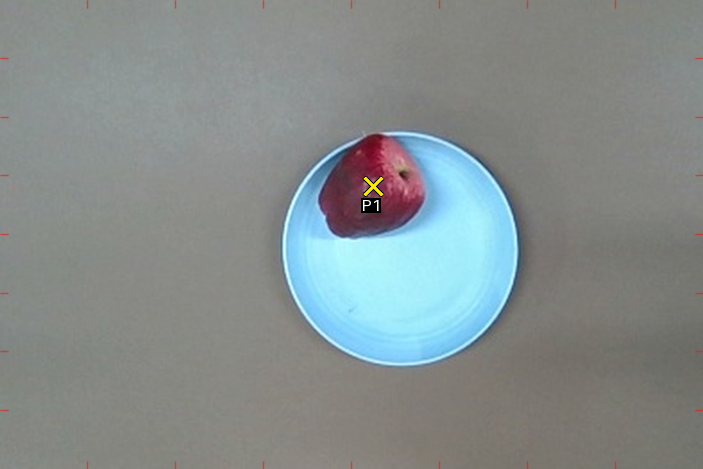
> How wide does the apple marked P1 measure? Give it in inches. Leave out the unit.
3.3
